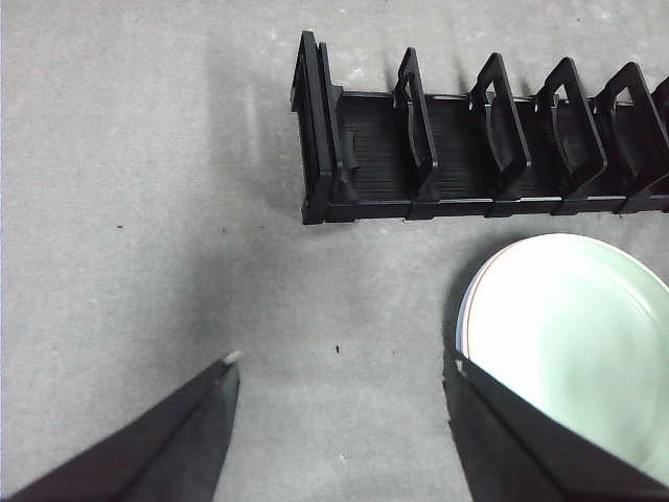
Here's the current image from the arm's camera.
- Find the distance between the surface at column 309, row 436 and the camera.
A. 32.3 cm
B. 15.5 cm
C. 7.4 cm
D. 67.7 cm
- A
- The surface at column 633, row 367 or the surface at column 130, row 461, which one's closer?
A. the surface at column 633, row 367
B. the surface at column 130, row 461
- B
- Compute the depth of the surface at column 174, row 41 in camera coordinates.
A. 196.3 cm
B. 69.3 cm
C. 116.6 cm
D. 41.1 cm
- D
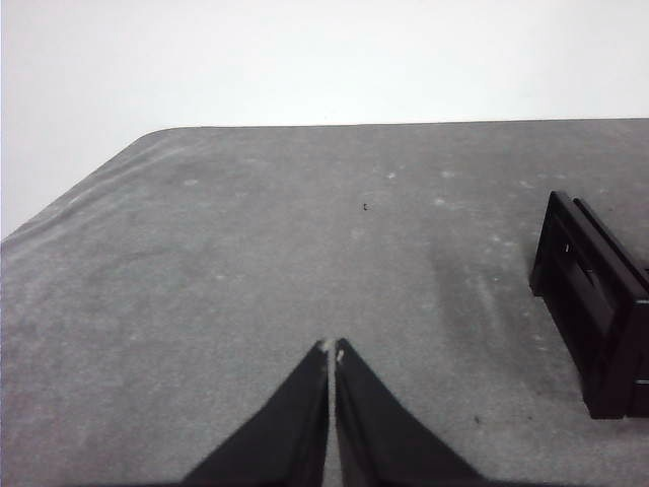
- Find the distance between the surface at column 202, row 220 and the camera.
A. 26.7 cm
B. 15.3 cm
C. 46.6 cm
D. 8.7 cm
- C
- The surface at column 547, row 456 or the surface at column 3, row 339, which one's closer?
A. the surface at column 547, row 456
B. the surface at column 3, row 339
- A
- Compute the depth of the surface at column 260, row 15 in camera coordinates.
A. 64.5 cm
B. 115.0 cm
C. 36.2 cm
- A
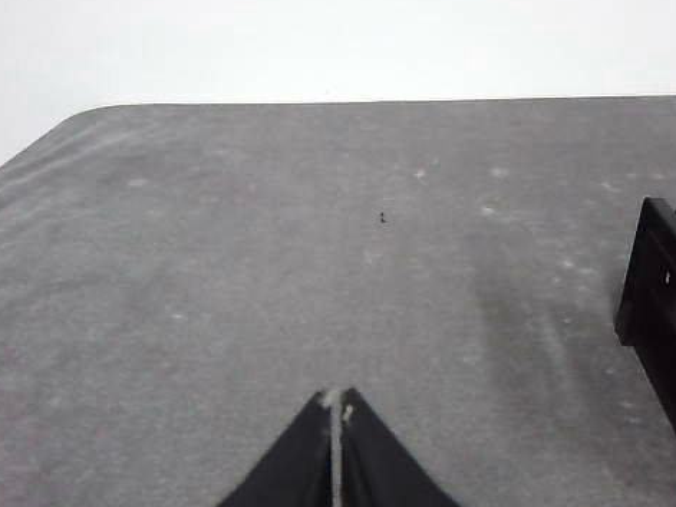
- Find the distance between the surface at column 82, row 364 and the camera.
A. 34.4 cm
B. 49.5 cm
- A
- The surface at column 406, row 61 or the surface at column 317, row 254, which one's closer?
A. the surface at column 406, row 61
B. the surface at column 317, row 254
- B
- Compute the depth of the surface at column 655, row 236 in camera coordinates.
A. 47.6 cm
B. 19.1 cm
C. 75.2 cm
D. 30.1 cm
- D
